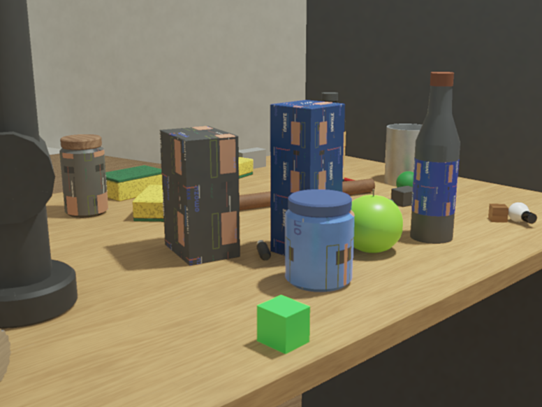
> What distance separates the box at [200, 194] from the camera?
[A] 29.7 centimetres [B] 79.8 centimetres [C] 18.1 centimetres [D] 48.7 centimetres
B
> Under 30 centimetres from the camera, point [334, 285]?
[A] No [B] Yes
A
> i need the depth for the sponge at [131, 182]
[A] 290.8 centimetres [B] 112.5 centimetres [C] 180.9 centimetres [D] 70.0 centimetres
B
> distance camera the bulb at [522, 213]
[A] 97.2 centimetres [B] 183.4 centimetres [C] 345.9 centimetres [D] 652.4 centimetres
A
